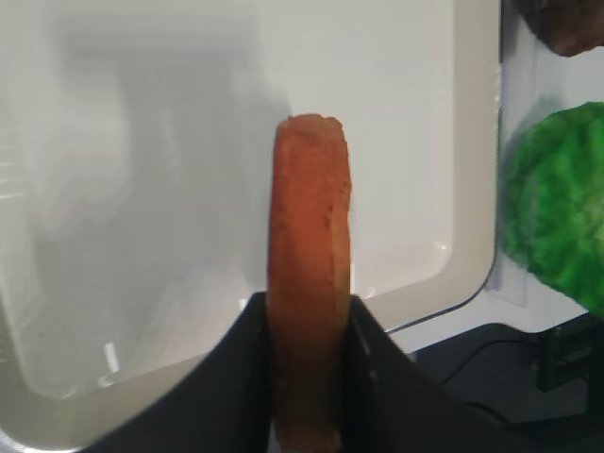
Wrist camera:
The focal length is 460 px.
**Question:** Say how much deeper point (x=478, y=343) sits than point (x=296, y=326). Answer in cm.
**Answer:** 24.4cm.

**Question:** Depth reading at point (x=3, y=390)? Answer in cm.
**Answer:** 19.1cm.

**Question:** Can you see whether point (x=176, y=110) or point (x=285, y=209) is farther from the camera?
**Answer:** Point (x=176, y=110).

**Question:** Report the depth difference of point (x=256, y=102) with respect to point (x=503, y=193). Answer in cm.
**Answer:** -6.5cm.

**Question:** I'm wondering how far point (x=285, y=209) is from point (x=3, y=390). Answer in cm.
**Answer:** 17.4cm.

